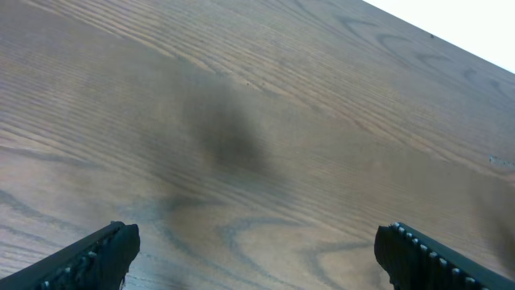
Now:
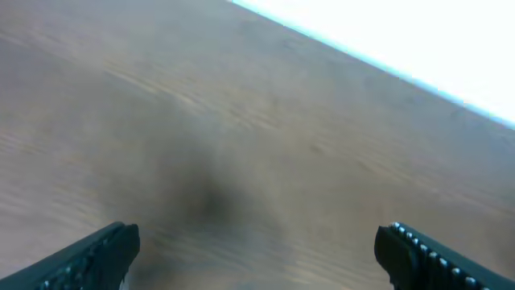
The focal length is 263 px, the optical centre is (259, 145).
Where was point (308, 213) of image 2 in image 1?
[304, 166]
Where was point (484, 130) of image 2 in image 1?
[496, 90]
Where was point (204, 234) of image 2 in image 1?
[215, 180]
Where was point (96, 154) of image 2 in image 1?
[126, 112]
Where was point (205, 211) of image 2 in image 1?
[216, 161]
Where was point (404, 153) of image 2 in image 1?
[404, 114]
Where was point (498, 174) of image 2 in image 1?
[499, 135]
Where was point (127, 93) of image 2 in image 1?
[147, 57]
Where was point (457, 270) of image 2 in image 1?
on the gripper
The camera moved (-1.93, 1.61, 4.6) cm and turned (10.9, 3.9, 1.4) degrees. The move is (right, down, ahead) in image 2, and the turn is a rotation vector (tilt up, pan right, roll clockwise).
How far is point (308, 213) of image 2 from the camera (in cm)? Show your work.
Same point in image 1: (304, 166)
Lens distortion: small
With the camera's turn undone = (304, 166) rotated by (-10.9, -3.9, -1.4) degrees = (288, 216)
Shift in x = 288 - 308 = -20 px
Pixels from centre = 288 - 259 = 29 px
Depth = (focal length * move right - pixels from centre * move ahead) / shift = (263 * (-1.93) - 29 * 4.6) / (-20) = (-507.59 - 133.4) / (-20) = -640.99 / (-20) = 32.0 cm
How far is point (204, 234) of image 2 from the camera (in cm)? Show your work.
Same point in image 1: (215, 180)
Lens distortion: small
With the camera's turn undone = (215, 180) rotated by (-10.9, -3.9, -1.4) degrees = (195, 235)
Shift in x = 195 - 204 = -9 px, too small to triangulate
Estimated depth ~ 26.2 cm
